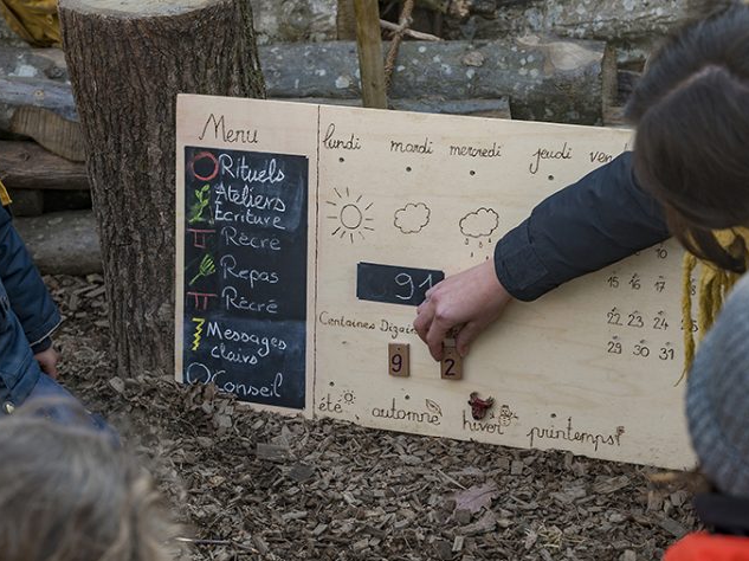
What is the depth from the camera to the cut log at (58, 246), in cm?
501.2
